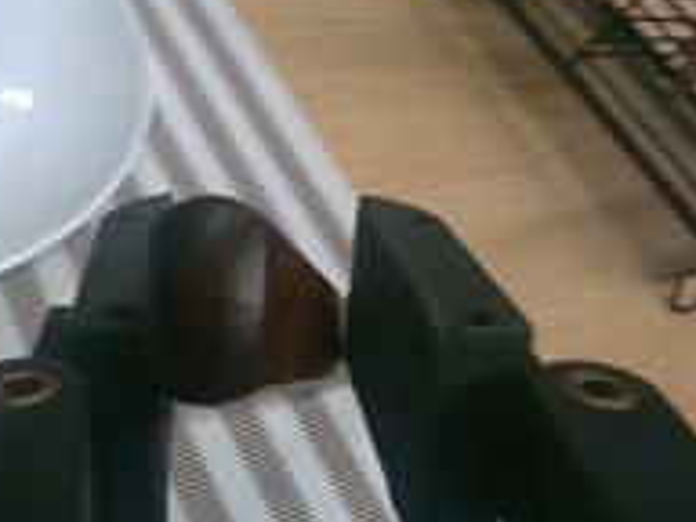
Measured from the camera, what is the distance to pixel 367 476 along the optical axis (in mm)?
236

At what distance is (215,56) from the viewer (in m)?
0.308

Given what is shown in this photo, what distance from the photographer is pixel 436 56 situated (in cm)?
38.5

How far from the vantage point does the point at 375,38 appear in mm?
370

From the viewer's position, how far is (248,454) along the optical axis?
22.0 centimetres

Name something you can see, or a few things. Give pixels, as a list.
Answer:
- knife (241, 299)

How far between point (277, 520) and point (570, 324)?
15.3 cm

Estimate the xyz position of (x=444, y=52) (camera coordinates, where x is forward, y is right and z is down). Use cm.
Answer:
(39.1, 4.4, -10.0)

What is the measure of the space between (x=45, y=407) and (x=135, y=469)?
0.059 ft

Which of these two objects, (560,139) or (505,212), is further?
(560,139)

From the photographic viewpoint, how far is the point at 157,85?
11.17 inches

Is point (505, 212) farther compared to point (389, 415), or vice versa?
point (505, 212)

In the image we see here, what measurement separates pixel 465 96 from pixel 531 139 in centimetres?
3.6

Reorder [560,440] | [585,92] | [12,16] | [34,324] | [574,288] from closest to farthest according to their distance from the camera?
1. [560,440]
2. [34,324]
3. [12,16]
4. [574,288]
5. [585,92]

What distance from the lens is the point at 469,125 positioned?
36.4 centimetres

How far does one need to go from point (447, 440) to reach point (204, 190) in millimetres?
197

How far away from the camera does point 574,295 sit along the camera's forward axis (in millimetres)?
330

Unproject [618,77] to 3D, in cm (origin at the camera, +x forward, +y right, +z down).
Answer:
(45.3, 14.1, -9.8)
